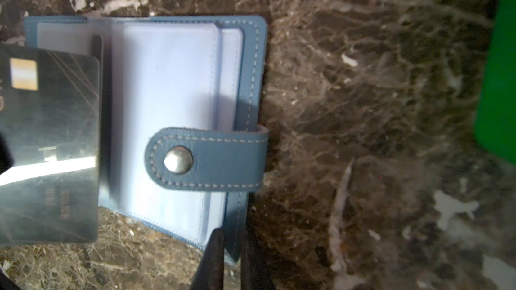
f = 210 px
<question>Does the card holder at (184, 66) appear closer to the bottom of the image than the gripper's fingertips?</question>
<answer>No</answer>
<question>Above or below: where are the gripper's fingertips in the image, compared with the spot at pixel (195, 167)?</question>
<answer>Below</answer>
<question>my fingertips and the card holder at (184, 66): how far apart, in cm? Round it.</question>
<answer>About 8 cm</answer>
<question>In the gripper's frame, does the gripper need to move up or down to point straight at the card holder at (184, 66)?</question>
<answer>Up</answer>
